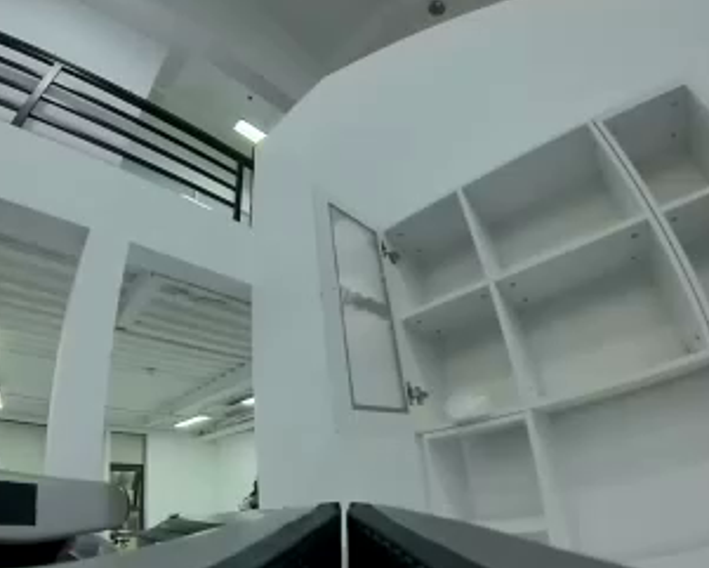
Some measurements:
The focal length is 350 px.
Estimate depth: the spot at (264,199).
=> It's about 2524 millimeters away.
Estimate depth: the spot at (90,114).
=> It's about 2239 millimeters away.
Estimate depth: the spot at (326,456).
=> It's about 1378 millimeters away.
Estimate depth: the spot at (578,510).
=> It's about 724 millimeters away.
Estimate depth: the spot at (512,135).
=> It's about 1261 millimeters away.
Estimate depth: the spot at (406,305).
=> It's about 1068 millimeters away.
